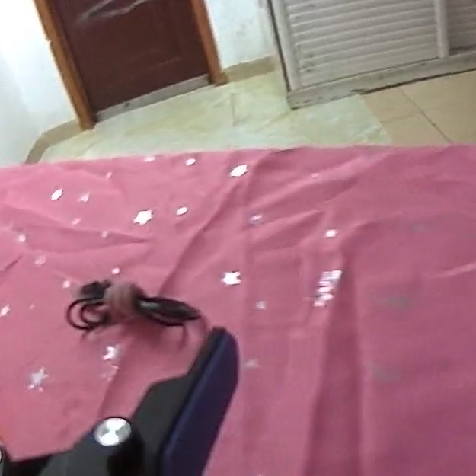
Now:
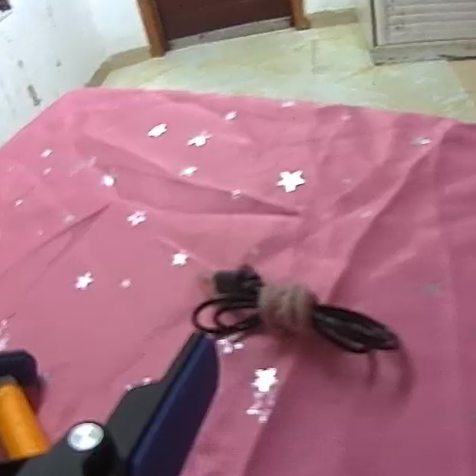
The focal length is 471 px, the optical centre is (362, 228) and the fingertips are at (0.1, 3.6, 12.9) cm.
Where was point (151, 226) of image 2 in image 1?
[50, 265]
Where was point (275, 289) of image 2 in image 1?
[115, 287]
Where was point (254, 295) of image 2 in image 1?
[102, 293]
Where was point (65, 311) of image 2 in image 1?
out of view
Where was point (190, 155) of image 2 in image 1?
[78, 209]
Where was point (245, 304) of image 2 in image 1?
[97, 302]
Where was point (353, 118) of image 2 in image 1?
[195, 161]
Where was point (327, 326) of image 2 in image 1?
[149, 310]
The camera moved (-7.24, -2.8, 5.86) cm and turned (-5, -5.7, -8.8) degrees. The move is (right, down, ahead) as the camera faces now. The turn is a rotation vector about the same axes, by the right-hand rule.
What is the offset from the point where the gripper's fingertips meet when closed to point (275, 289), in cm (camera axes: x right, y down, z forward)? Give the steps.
Match in image 1: (115, 287)
Lens distortion: too large to triangulate
Depth by eye ≈ 16.3 cm
Right of the camera = (x − centre x) × depth ÷ focal length = (275 − 362) × 16.3 ÷ 471 = -3.0 cm
Down from the camera = (y − centre y) × depth ÷ focal length = (289 − 228) × 16.3 ÷ 471 = 2.1 cm
Offset = (right, down, depth) − fingertips = (-3.0, 2.1, 16.3) − (0.1, 3.6, 12.9) = (-3.1, -1.5, 3.4) cm
Would the fingertips close on that exact spot? no
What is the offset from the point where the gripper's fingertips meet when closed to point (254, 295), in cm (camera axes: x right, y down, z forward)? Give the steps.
Match in image 1: (102, 293)
Lens distortion: too large to triangulate
Depth by eye ≈ 16.7 cm
Right of the camera = (x − centre x) × depth ÷ focal length = (254 − 362) × 16.7 ÷ 471 = -3.8 cm
Down from the camera = (y − centre y) × depth ÷ focal length = (295 − 228) × 16.7 ÷ 471 = 2.4 cm
Offset = (right, down, depth) − fingertips = (-3.8, 2.4, 16.7) − (0.1, 3.6, 12.9) = (-3.9, -1.2, 3.8) cm
Would the fingertips close on that exact spot? no
